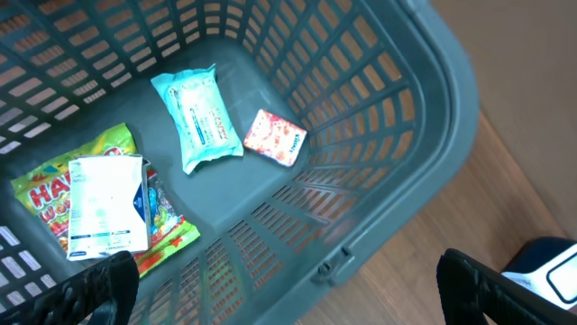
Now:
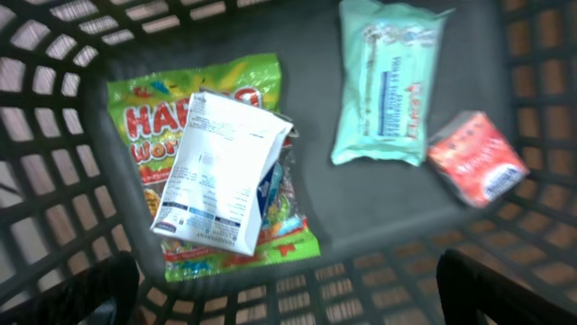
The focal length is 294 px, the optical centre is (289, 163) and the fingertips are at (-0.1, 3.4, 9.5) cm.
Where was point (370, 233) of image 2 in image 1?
[234, 210]
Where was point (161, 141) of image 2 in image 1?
[61, 201]
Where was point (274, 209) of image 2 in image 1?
[158, 218]
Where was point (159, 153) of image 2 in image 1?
[61, 210]
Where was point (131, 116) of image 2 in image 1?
[34, 194]
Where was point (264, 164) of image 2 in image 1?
[134, 187]
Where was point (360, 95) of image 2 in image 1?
[181, 126]
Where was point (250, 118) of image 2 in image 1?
[114, 163]
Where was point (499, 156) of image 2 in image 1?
[285, 130]
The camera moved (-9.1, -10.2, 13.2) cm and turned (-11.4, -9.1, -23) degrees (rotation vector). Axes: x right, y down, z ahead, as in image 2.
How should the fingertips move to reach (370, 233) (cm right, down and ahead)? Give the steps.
In image 1: (234, 210)
Lens distortion: small
Corrected for the turn = (234, 210) rotated by (11.4, 9.1, 23) degrees = (278, 137)
Disparity in y = 137 - 233 = -96 px
Pixels from centre = 137 - 163 = -26 px
Depth = (focal length * move down - pixels from centre * move ahead) / disparity = (294 * (-10.2) - (-26) * 13.2) / (-96) = (-2998.8 - (-343.2)) / (-96) = -2655.6 / (-96) = 27.7 cm
Right of the camera = (x - centre x) * depth / focal length = (370 - 289) * 27.7 / 294 = 7.6 cm
Down from the camera = (y - centre y) * depth / focal length = (233 - 163) * 27.7 / 294 = 6.6 cm
Offset = (right, down, depth) - fingertips = (7.6, 6.6, 27.7) - (-0.1, 3.4, 9.5) = (7.7, 3.2, 18.2) cm
Is that point where the fingertips would close? no
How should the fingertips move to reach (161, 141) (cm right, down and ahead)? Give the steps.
In image 1: (61, 201)
Lens distortion: small
Corrected for the turn = (61, 201) rotated by (11.4, 9.1, 23) degrees = (137, 67)
Disparity in y = 67 - 141 = -74 px
Pixels from centre = 67 - 163 = -96 px
Depth = (focal length * move down - pixels from centre * move ahead) / disparity = (294 * (-10.2) - (-96) * 13.2) / (-74) = (-2998.8 - (-1267.2)) / (-74) = -1731.6 / (-74) = 23.4 cm
Right of the camera = (x - centre x) * depth / focal length = (161 - 289) * 23.4 / 294 = -10.2 cm
Down from the camera = (y - centre y) * depth / focal length = (141 - 163) * 23.4 / 294 = -1.8 cm
Offset = (right, down, depth) - fingertips = (-10.2, -1.8, 23.4) - (-0.1, 3.4, 9.5) = (-10.1, -5.2, 13.9) cm
Is that point where the fingertips would close? no
